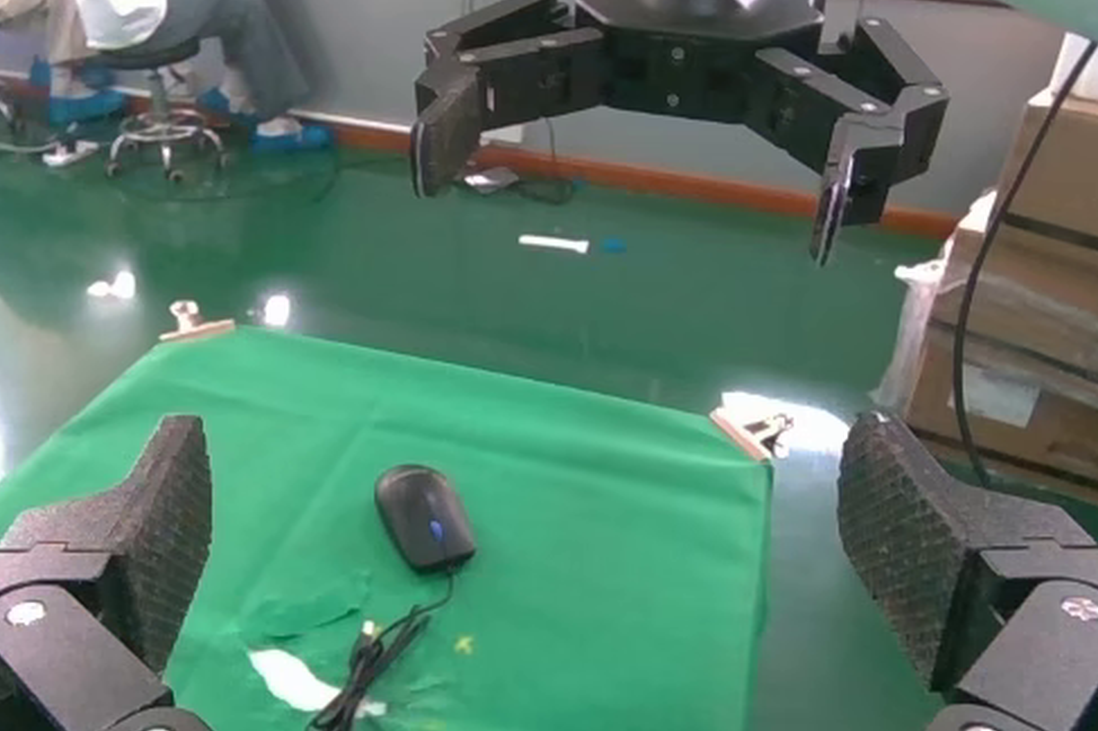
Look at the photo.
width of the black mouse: 6 centimeters
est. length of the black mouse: 9 centimeters
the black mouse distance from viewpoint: 72 centimeters
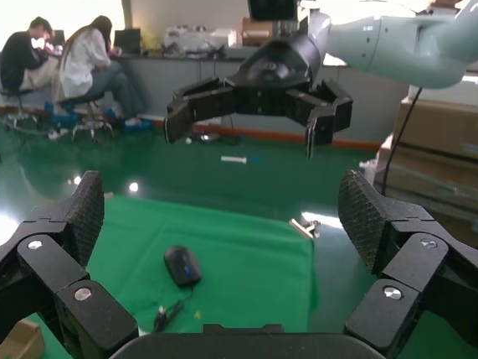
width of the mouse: 6 centimeters
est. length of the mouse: 9 centimeters
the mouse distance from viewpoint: 71 centimeters
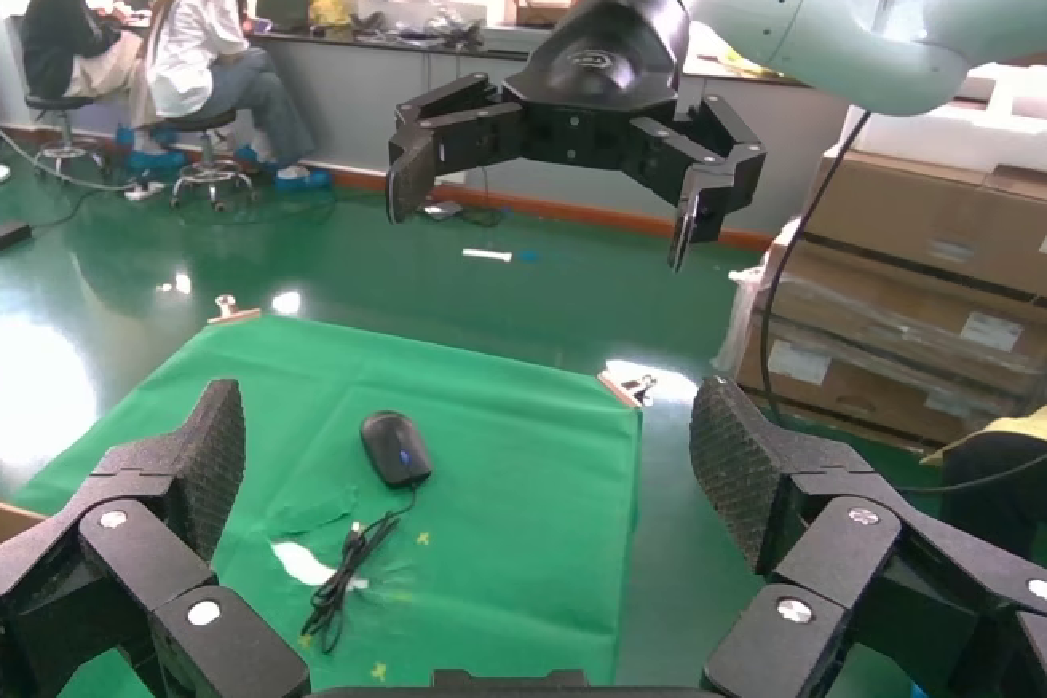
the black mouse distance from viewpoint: 72 centimeters
